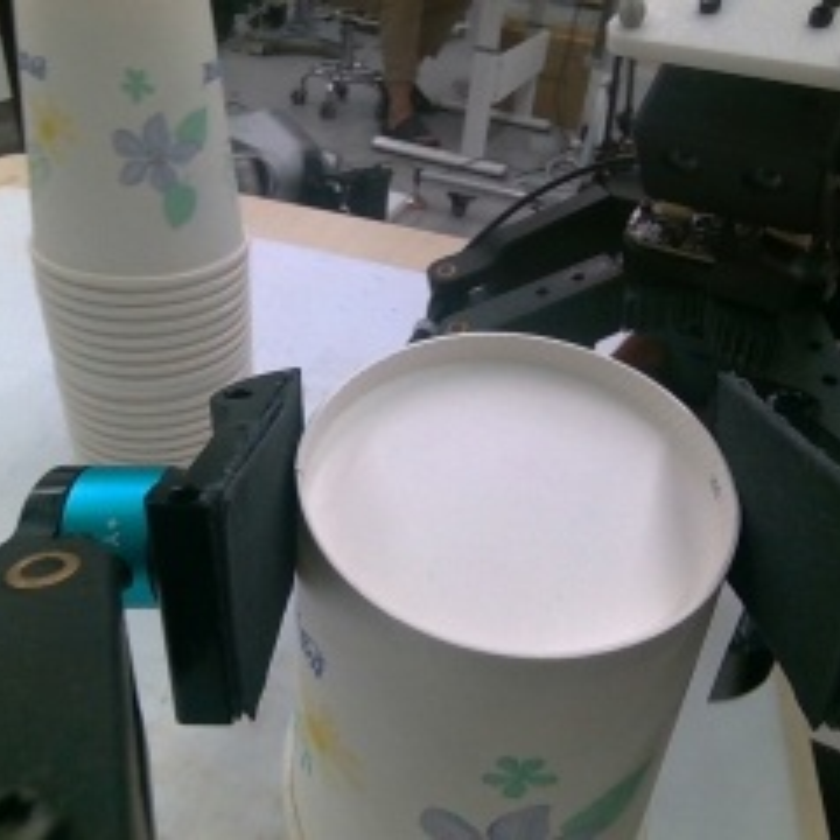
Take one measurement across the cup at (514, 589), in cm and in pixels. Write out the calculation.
Real size: about 4.7 cm
Edges: (298, 582), (710, 597)
Size in pixels = sqrt((710 - 298)^2 + (597 - 582)^2) = 412 px
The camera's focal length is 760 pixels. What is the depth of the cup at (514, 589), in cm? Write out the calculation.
Distance from the camera = focal length * real size / size in pixels = 760 * 4.7 / 412 = 8.7 cm
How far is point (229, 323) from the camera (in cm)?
26.9
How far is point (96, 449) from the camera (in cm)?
28.2
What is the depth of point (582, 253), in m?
0.198
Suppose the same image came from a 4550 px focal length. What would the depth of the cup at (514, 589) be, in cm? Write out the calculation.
Distance from the camera = focal length * real size / size in pixels = 4550 * 4.7 / 412 = 51.9 cm
